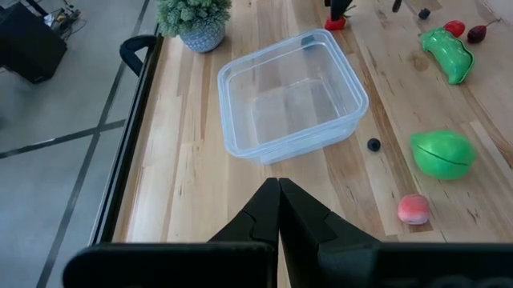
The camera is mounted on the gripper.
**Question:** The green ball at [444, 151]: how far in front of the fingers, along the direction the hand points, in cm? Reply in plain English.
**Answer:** The forward distance from the fingertips along the gripper's axis to the green ball at [444, 151] is 13.0 cm.

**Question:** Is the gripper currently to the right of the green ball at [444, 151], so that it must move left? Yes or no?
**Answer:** no

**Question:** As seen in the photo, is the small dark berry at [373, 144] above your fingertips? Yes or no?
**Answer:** Yes.

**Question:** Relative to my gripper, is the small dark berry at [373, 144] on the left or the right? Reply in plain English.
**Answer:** To grasp the small dark berry at [373, 144], the jaws have to slide right.

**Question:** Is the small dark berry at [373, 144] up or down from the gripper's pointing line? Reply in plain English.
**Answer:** In gripper coordinates, the vertical direction toward the small dark berry at [373, 144] is down.

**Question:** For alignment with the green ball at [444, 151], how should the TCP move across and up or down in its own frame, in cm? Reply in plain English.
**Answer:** The sideways and vertical offset from the gripper's axis to the green ball at [444, 151] is 16.4 cm right and 3.2 cm down.

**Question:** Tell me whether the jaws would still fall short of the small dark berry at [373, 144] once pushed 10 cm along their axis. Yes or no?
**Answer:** yes

